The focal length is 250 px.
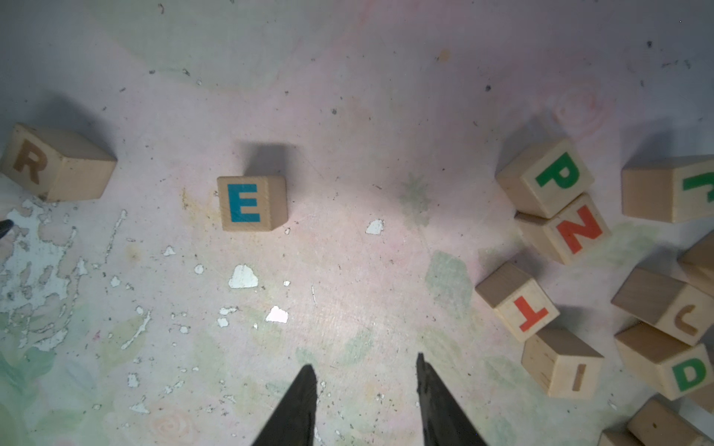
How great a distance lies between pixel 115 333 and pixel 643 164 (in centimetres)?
38.2

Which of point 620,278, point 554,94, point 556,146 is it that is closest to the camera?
point 556,146

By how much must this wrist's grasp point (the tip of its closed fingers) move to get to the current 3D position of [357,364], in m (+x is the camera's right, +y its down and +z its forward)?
(-0.002, 0.046, 0.096)

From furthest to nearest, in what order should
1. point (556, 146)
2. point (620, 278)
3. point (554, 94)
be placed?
point (620, 278)
point (554, 94)
point (556, 146)

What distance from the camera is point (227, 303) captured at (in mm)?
183

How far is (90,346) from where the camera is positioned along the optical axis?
19.1 cm

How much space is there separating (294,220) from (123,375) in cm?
18.2

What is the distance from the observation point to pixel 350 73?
0.15m

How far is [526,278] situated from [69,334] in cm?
32.7

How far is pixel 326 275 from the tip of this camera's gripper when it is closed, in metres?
0.09

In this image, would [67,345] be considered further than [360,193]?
Yes

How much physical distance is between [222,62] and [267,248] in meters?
0.11

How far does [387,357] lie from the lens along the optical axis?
19.0 centimetres

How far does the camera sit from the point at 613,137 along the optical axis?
0.516 ft

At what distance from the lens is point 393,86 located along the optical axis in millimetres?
154

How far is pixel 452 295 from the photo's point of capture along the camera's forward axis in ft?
0.59

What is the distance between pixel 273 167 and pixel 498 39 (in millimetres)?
155

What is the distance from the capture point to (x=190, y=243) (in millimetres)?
175

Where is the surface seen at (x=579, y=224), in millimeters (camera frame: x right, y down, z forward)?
(123, -2, 140)

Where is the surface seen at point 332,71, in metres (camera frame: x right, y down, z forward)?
(-0.016, -0.089, 0.153)

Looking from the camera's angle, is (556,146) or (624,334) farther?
(624,334)

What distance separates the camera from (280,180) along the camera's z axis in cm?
15.5

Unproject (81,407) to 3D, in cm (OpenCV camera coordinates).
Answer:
(-22.4, 13.4, 20.2)

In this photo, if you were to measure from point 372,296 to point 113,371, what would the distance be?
21.0cm

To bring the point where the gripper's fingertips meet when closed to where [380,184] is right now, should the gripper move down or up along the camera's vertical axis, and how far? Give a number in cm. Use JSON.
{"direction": "up", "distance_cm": 7.8}

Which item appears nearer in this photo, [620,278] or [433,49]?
[433,49]

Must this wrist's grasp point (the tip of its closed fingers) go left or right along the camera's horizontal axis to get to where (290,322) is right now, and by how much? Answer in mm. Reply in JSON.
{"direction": "left", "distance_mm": 51}
